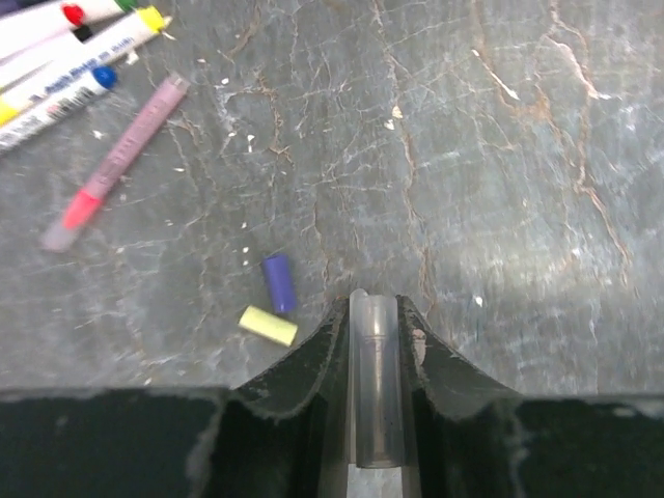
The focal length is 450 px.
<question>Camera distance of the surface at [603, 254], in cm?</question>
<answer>22.6 centimetres</answer>
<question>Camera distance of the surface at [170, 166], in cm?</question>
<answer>25.3 centimetres</answer>
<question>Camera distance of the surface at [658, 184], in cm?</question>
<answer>21.6 centimetres</answer>
